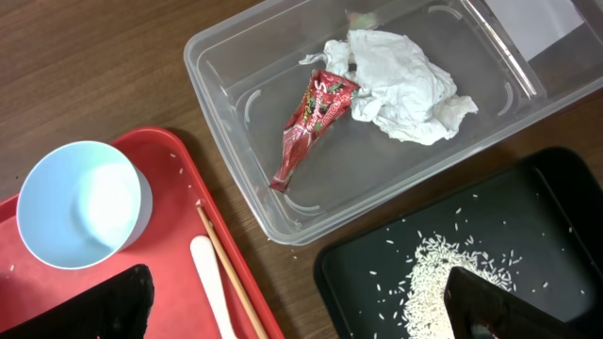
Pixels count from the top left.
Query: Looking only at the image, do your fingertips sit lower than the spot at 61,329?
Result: No.
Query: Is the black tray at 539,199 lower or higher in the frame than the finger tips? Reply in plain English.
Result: In the frame, the black tray at 539,199 appears higher than the finger tips.
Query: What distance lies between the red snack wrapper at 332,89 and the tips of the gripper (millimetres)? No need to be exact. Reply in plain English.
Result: My estimate: 253 mm.
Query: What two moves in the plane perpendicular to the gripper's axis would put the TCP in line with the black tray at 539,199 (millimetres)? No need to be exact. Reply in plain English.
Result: Move the gripper 246 mm to the right and 87 mm down.
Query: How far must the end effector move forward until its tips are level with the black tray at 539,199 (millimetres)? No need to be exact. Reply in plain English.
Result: About 200 mm.
